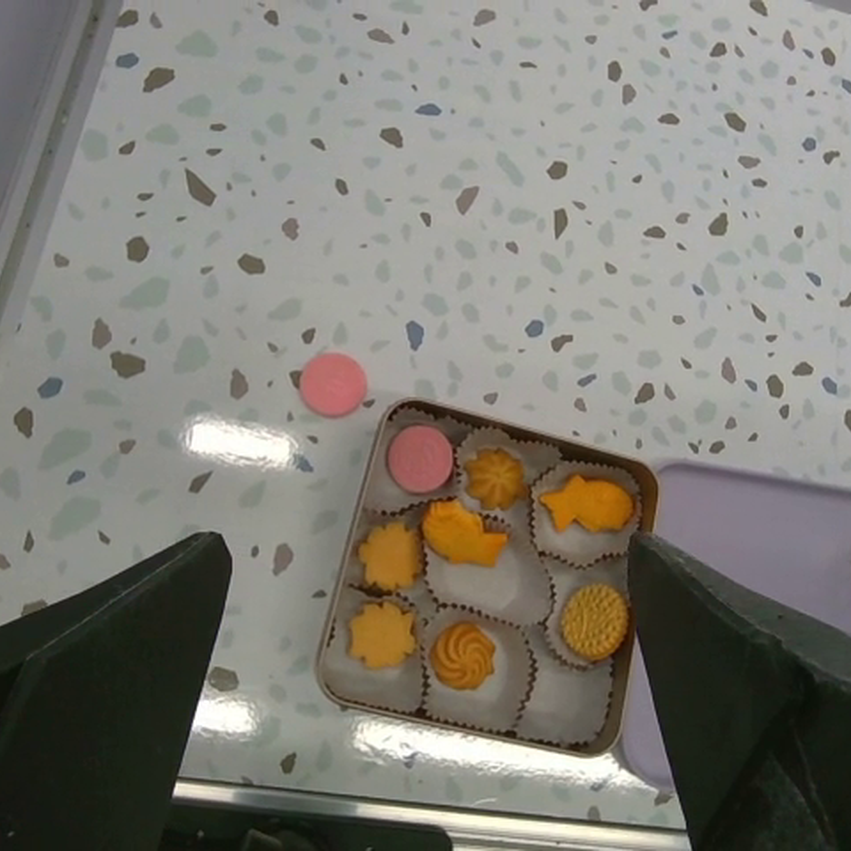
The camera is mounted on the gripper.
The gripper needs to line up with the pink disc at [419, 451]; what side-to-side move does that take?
1.9 centimetres to the left
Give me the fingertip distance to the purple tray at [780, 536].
43.7 centimetres
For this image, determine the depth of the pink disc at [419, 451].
45.1 centimetres
